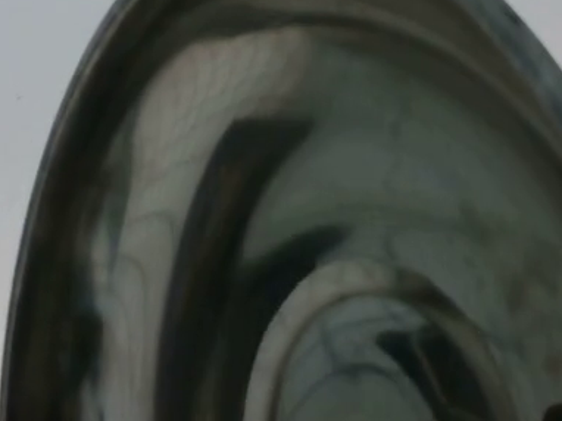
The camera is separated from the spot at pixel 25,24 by 0.532 metres.
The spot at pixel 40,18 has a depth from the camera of 0.533 metres.
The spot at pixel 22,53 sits 0.543 metres from the camera.
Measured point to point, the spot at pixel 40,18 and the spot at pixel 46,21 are 0.004 metres apart.
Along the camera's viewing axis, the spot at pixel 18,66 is 0.548 metres out.
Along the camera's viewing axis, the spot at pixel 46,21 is 0.534 metres out.
